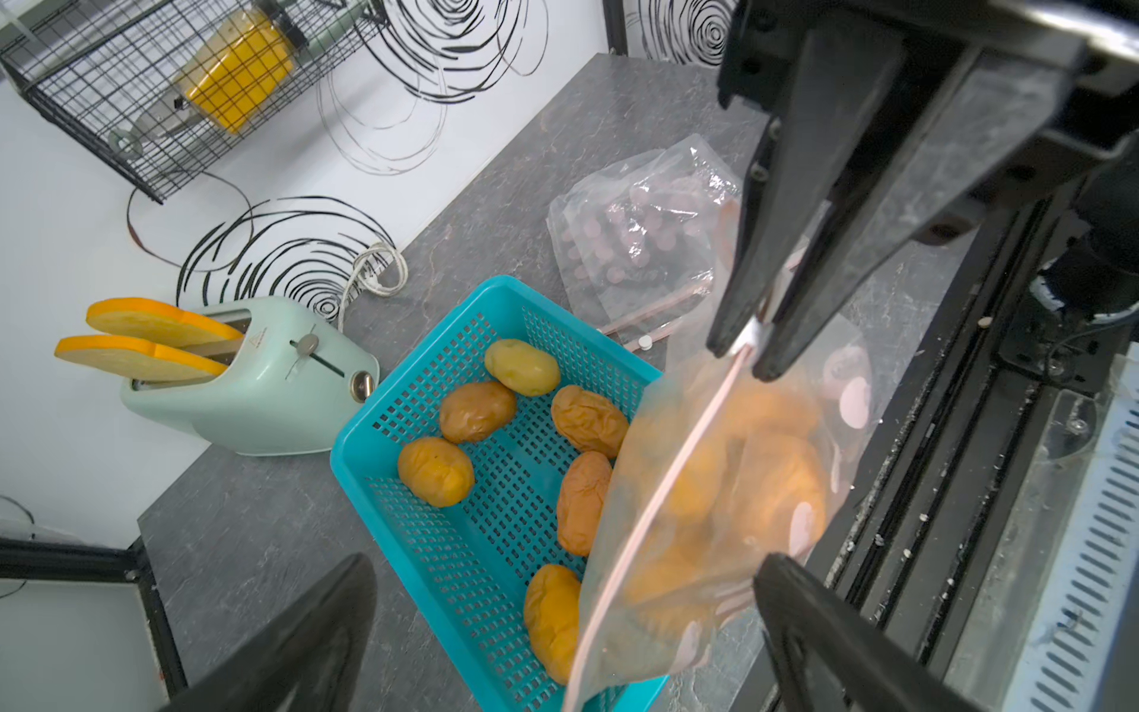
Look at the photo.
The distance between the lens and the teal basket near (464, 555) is 0.399 meters.
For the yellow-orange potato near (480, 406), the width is 0.084 meters.
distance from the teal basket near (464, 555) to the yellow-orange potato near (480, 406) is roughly 0.141 meters
